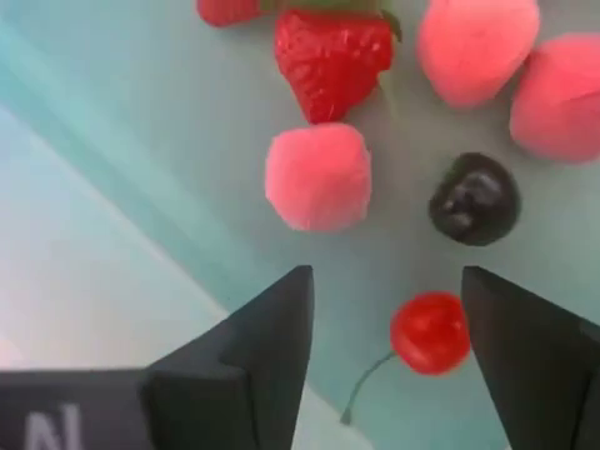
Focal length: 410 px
**What's the horizontal offset of the teal tupperware at x=151, y=93 from the tool tip in this view in cm? A rough figure will do. Say it as you would aloud.**
Left: eight centimetres.

**Should you shift left or right to be lined up with the red cherry at x=429, y=323?**
Right.

**How much up or down, in end-effector terms, separates the jaws' aim from the thin stem at x=388, y=358 in cm? A rough figure will do. Say it as you would aloud.**
Down: four centimetres.

**how far ahead of the gripper tips is the red cherry at x=429, y=323 along its axis
[cm] A rough figure will do. Say it as you would aloud.**
One centimetre.

**How far ahead of the fingertips is the thin stem at x=388, y=358, measured along the gripper's pointing direction in cm? A rough figure will do. Say it as you would aloud.**
Two centimetres.

